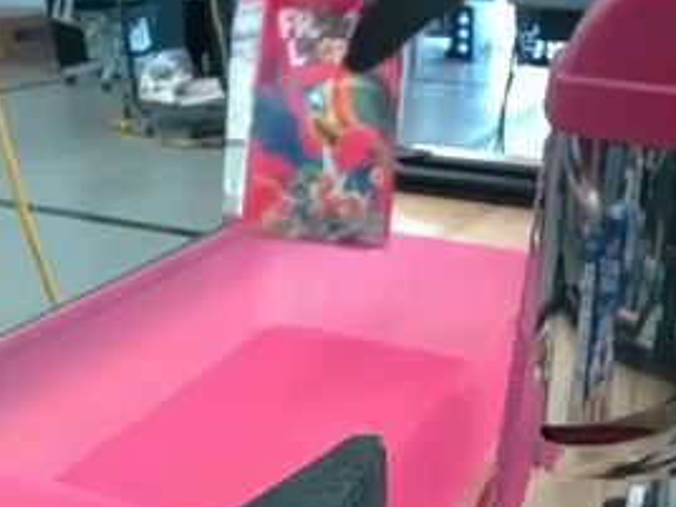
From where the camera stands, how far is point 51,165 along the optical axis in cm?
394.3

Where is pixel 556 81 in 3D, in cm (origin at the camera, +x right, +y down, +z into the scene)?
(5.7, -4.5, 21.1)

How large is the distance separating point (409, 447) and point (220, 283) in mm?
216

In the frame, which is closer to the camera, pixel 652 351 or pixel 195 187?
pixel 652 351

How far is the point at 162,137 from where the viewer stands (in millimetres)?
4393

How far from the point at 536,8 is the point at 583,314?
1.03 metres

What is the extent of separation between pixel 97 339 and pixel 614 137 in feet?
0.92

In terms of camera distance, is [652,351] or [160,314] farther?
[160,314]

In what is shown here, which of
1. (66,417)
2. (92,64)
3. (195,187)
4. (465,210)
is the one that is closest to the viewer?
(66,417)

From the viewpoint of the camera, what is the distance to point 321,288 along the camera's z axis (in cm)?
49.1

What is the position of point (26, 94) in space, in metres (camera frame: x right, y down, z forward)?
(-1.765, -0.908, 5.235)

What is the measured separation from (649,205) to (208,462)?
250mm

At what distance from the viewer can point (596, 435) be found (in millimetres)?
227

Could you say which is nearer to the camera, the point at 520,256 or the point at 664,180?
the point at 664,180

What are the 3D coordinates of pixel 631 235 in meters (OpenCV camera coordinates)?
(0.077, -0.005, 0.207)

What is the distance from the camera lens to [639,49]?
0.634 ft

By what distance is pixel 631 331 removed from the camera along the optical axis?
0.704ft

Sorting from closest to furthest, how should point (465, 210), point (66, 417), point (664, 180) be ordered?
point (664, 180), point (66, 417), point (465, 210)

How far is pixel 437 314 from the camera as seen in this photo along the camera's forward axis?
0.45 metres

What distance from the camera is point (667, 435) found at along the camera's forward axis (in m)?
0.22

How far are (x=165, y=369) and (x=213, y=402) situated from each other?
3.0 cm

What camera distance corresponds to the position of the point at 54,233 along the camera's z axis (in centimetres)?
310.1

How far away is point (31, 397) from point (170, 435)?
0.06 metres
